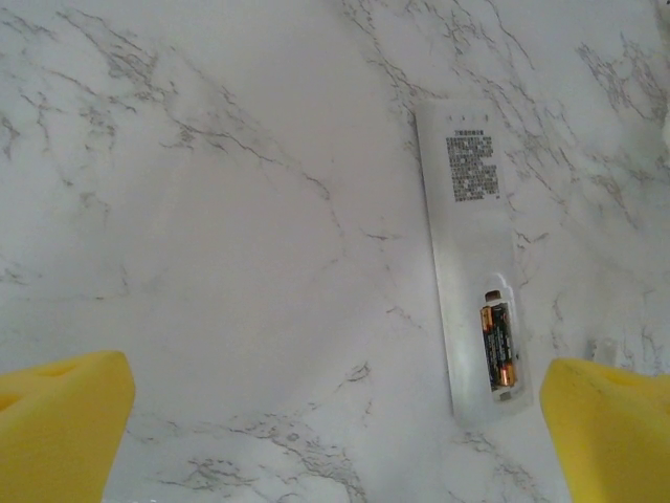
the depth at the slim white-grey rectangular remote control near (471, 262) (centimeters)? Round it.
22
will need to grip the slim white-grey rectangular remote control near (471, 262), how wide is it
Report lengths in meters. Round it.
0.05
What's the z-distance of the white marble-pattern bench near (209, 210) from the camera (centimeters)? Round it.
18
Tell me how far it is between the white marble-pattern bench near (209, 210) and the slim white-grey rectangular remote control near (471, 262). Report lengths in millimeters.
136
